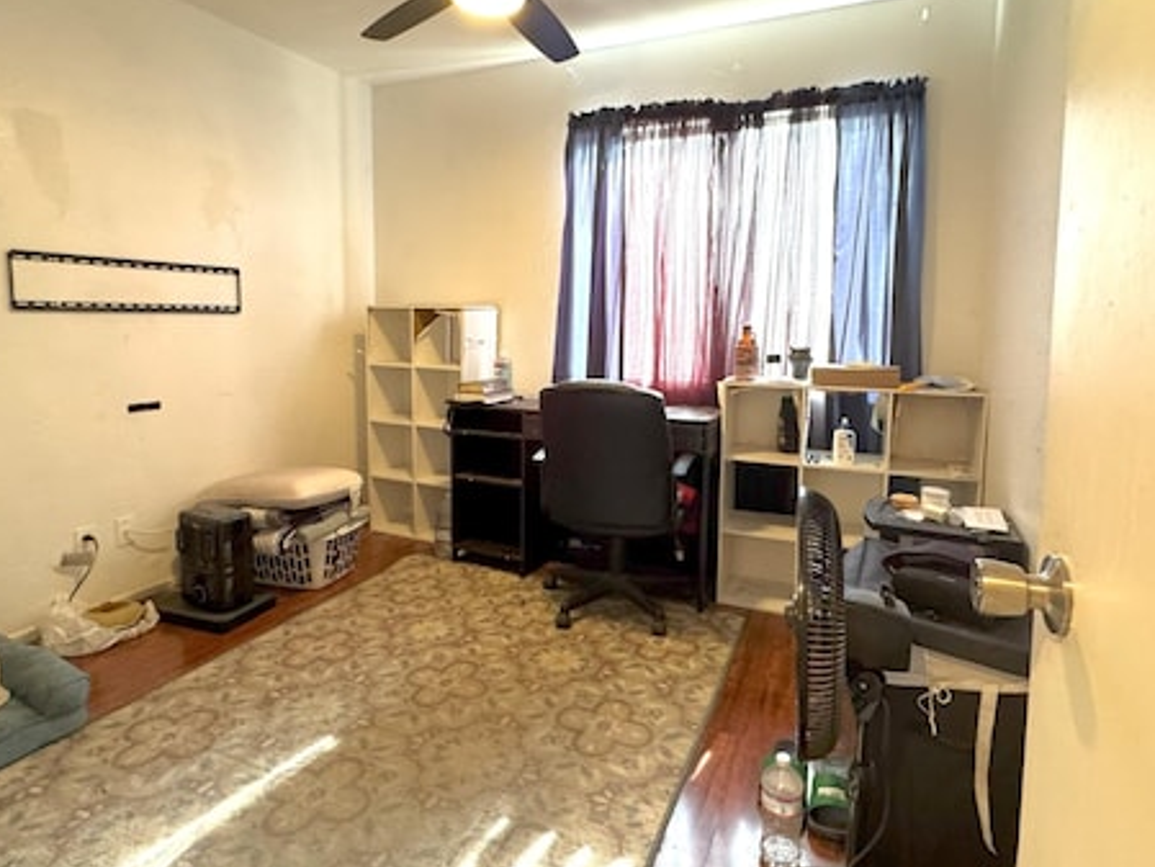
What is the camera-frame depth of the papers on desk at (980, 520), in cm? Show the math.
Edge pixels: (952, 518), (1007, 520)
True size across the view ≈ 16.9 cm
Apparent size = √((1007 − 952)² + (520 − 518)²) = 55 px
Focal length ≈ 670 px
Depth = focal length × true size / apparent size = 670 × 16.9 / 55 = 205.9 cm
